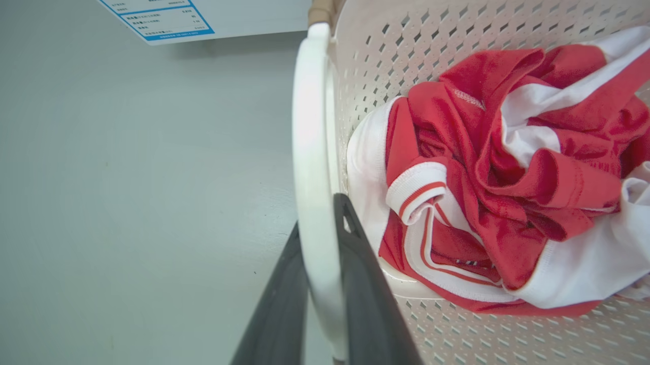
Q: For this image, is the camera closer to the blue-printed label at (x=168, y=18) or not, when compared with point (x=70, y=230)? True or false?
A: true
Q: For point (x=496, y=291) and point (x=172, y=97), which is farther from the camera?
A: point (x=172, y=97)
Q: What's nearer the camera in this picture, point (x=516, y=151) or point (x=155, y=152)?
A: point (x=516, y=151)
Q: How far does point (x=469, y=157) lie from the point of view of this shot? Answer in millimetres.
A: 167 mm
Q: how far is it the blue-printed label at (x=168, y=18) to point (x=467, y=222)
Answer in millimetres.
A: 286 mm
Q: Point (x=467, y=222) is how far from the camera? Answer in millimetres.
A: 159 mm
